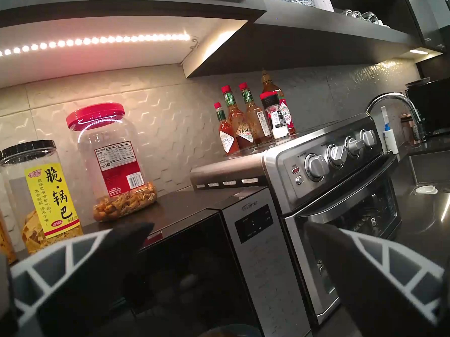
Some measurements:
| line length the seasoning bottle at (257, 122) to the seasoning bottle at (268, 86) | 12.6 cm. |
